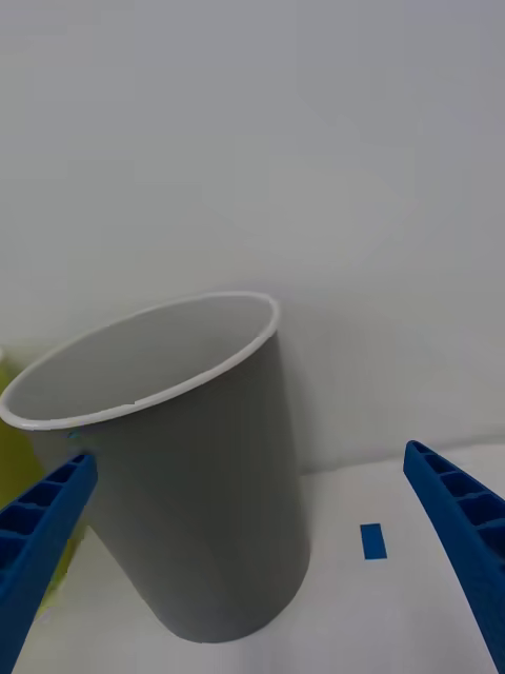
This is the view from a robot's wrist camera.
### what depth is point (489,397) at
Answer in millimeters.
427

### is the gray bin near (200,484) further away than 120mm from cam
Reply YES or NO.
YES

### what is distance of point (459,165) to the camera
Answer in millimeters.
335

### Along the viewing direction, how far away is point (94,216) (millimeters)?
371

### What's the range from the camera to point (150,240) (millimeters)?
378

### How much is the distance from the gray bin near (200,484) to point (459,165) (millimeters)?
318

